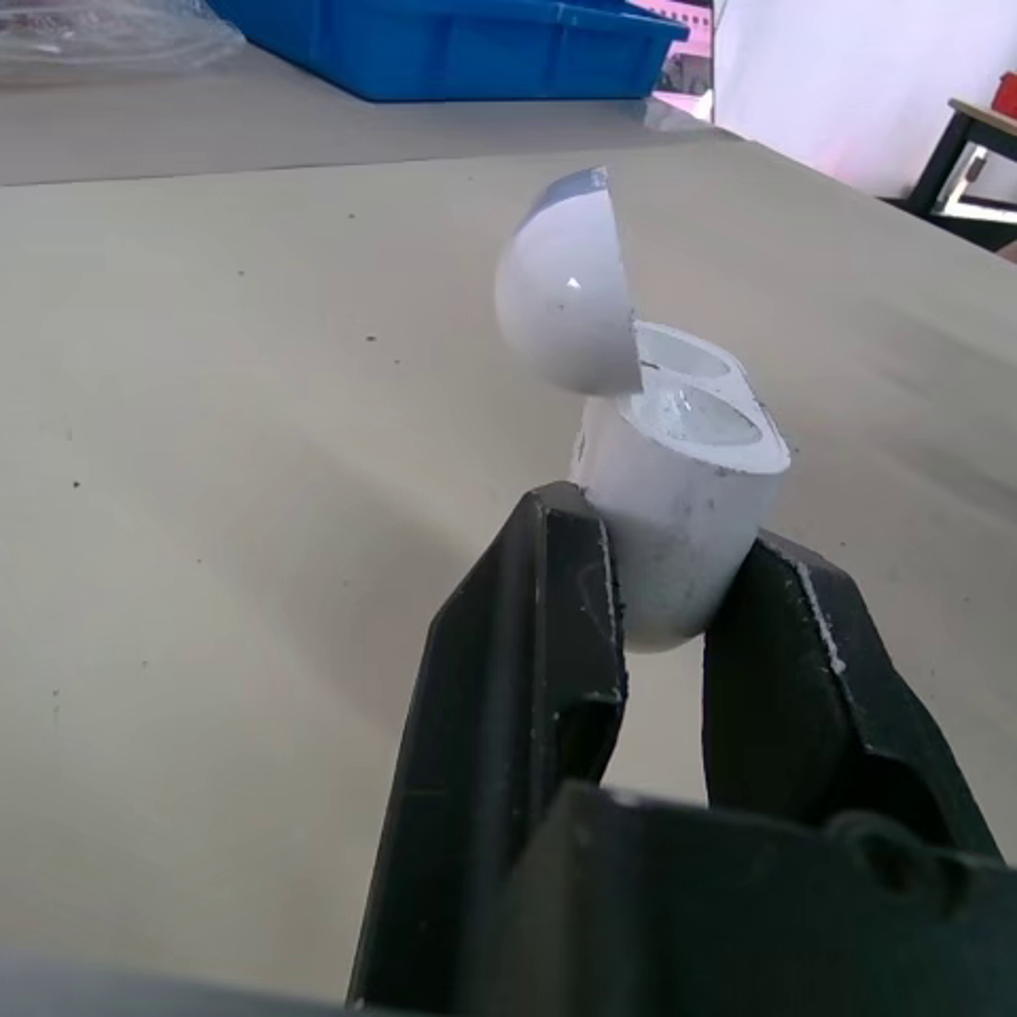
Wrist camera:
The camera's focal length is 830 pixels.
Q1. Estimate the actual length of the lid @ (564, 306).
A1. 2 centimetres.

